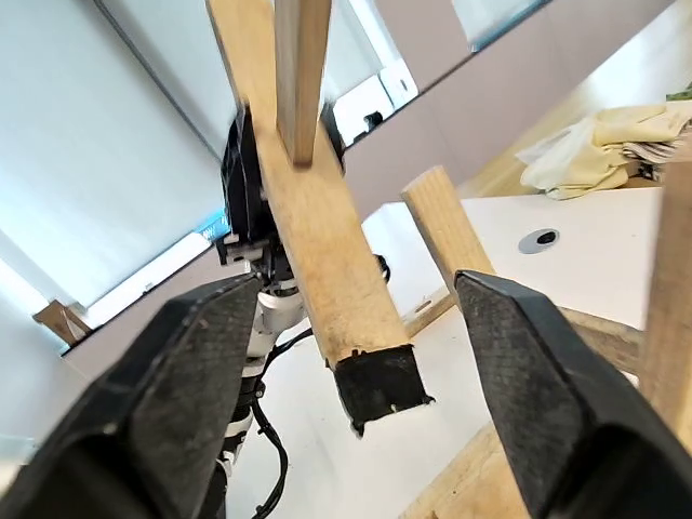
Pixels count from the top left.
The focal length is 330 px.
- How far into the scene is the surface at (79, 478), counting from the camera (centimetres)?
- It's about 4.8 cm away.
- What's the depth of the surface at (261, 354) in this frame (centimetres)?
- Depth: 32.7 cm.
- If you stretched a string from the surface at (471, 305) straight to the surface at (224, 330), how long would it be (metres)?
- 0.065 m
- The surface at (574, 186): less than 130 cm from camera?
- yes
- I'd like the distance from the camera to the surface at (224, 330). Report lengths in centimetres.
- Somewhere near 7.9 cm.
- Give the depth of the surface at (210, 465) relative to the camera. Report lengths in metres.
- 0.073 m.
